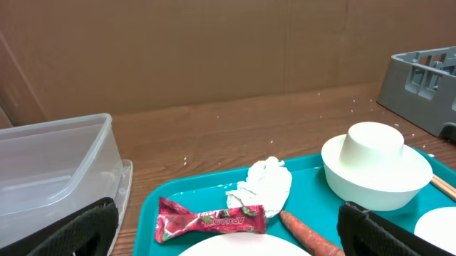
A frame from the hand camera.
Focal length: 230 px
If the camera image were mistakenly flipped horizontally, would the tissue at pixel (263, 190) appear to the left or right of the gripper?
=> Left.
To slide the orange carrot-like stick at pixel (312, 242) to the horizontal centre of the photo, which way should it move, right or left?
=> Left.
